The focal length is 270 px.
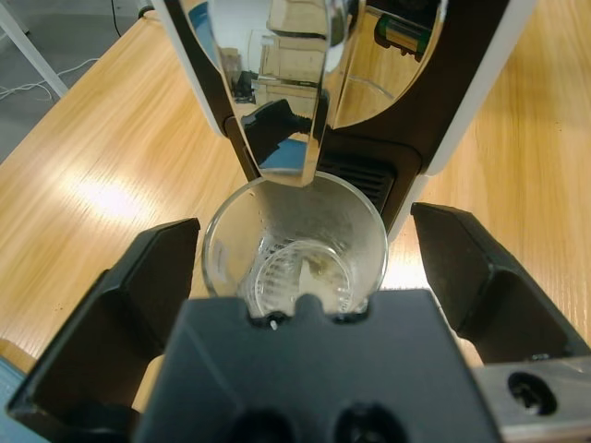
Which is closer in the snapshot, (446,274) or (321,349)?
(321,349)

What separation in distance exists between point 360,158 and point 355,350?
8.4 cm

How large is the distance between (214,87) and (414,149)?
0.077 m

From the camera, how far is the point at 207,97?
10.5cm

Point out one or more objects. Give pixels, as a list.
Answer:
- clear glass [294, 250]

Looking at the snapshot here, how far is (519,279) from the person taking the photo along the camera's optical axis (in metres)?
0.070

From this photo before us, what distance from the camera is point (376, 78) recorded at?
7.4 centimetres

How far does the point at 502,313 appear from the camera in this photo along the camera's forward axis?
0.247ft

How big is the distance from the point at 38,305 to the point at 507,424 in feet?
0.985

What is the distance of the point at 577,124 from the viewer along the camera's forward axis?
0.262 meters

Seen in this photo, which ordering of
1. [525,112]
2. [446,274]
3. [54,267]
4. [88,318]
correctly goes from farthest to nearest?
[525,112] > [54,267] > [446,274] > [88,318]

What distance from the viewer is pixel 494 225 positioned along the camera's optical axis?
22.2 centimetres

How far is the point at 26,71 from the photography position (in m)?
1.695

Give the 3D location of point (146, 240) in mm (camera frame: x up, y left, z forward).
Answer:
(0, 51, 90)

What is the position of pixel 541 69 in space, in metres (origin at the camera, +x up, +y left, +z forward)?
(0.191, -0.270, 0.298)

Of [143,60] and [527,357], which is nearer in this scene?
[527,357]

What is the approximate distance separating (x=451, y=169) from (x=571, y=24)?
32.2cm

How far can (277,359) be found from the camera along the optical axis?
0.156 feet
